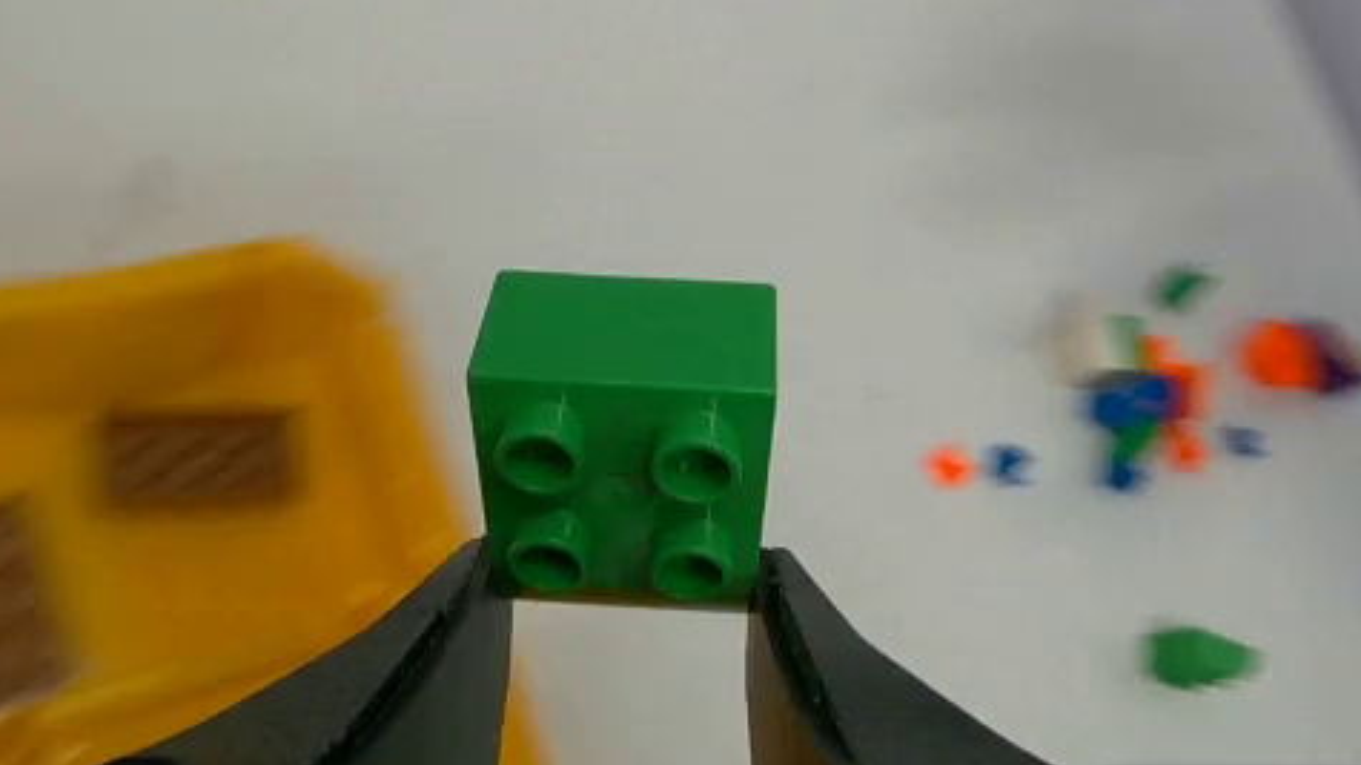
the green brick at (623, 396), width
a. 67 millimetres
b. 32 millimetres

b

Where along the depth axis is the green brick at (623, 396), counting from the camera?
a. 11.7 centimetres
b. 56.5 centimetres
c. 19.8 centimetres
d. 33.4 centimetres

a

